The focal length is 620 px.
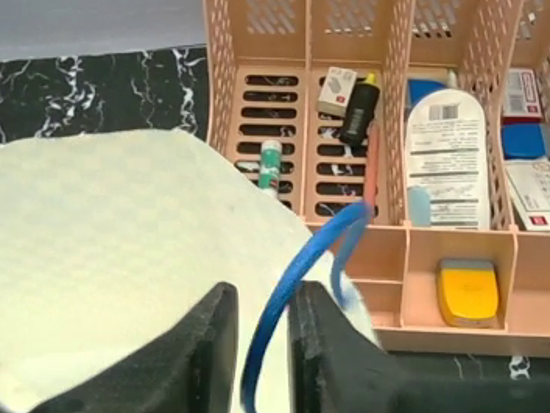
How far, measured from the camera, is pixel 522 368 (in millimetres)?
474

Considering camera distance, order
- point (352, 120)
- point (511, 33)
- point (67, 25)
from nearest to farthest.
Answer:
1. point (511, 33)
2. point (352, 120)
3. point (67, 25)

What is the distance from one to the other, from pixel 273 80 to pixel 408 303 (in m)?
0.293

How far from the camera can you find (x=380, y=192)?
22.26 inches

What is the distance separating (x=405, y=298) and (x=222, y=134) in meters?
0.226

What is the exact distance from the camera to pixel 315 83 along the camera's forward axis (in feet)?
2.106

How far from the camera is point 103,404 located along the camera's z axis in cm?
8.1

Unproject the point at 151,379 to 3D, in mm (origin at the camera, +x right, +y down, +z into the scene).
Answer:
(-18, 25, 90)

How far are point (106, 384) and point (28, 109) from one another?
0.624 m

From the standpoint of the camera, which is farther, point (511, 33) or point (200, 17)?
point (200, 17)

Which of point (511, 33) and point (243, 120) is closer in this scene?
point (511, 33)

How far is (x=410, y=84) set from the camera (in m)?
0.616

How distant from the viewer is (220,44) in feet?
1.806

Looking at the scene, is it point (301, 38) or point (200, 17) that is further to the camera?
point (200, 17)

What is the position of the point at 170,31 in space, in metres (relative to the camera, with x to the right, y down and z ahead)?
(-0.118, -0.197, 0.704)

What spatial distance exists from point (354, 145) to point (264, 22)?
0.157 m

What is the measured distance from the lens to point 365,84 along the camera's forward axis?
24.86 inches

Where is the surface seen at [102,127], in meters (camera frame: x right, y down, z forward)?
(-0.177, -0.081, 0.637)

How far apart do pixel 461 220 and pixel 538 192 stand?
69mm

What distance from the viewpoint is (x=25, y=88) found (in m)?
0.672

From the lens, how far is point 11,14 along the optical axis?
67.9 centimetres

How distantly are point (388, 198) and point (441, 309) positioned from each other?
126 millimetres

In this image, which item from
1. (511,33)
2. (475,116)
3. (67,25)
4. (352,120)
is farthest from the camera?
(67,25)
